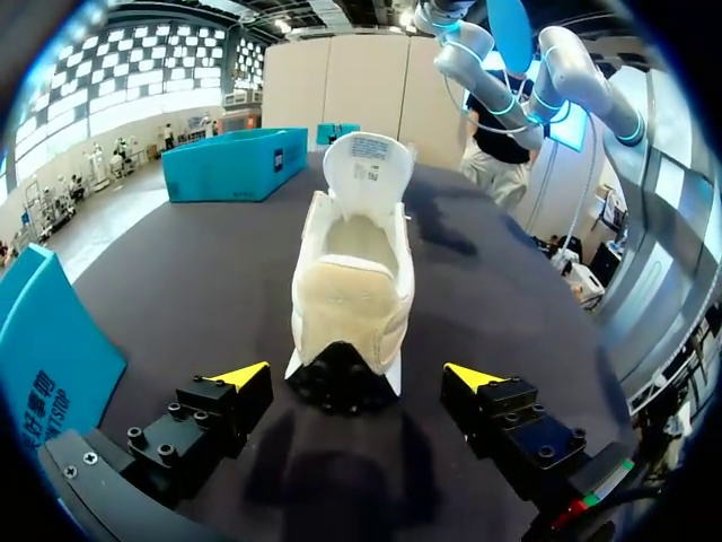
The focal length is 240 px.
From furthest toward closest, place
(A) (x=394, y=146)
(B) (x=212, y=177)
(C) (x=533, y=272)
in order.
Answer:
(B) (x=212, y=177) > (C) (x=533, y=272) > (A) (x=394, y=146)

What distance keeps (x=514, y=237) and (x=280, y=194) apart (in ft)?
1.800

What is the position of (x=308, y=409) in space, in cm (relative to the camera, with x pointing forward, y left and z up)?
(16.4, 3.9, -10.4)

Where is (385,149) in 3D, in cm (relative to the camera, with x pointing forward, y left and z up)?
(17.4, -2.2, 10.3)

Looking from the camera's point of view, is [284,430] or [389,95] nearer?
[284,430]

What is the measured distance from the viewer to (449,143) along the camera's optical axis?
1.824 m

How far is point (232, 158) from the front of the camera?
0.400 m

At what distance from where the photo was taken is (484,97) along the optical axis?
0.432 metres

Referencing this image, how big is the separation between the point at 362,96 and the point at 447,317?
2.330 m

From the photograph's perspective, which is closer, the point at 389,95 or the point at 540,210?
the point at 389,95

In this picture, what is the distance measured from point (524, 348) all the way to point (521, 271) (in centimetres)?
18.5

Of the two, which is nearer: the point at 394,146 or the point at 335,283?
the point at 335,283

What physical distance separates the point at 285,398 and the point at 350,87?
2.477 m

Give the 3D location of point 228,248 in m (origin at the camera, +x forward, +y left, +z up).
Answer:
(0.320, 0.196, 0.042)

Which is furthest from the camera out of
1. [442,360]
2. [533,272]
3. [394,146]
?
[533,272]

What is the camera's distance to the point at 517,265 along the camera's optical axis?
362 millimetres

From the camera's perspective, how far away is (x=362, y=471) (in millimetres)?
128

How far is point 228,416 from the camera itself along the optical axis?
0.198 feet

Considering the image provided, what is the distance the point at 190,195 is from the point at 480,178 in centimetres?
129.3

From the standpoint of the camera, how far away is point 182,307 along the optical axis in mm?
222

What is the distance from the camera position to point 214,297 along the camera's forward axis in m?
0.242

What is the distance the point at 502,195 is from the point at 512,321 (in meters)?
1.103

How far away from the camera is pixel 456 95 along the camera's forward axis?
1512 mm
